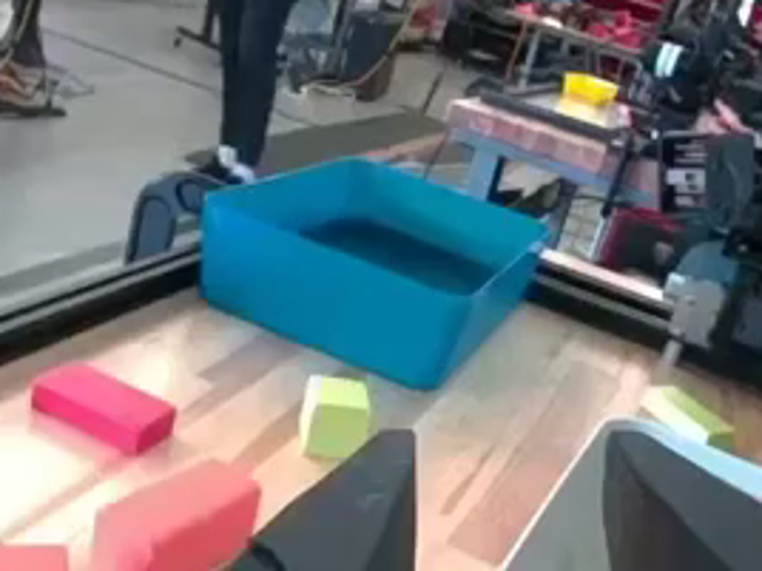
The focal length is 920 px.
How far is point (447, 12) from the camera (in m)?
4.568
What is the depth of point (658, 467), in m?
0.095
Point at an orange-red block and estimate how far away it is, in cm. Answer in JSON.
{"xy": [172, 532], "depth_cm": 33.8}
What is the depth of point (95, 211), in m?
3.141
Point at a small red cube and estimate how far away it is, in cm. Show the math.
Pixel: (83, 396)
Opposite edges: (41, 379), (167, 437)
Apparent span = sqrt((167 - 41)^2 + (437 - 379)^2) = 139 px
Physical span: about 6.6 cm
Depth = focal length * physical span / apparent span = 920 * 6.6 / 139 = 43.7 cm
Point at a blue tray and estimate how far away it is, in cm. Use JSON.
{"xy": [413, 291], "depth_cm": 54.1}
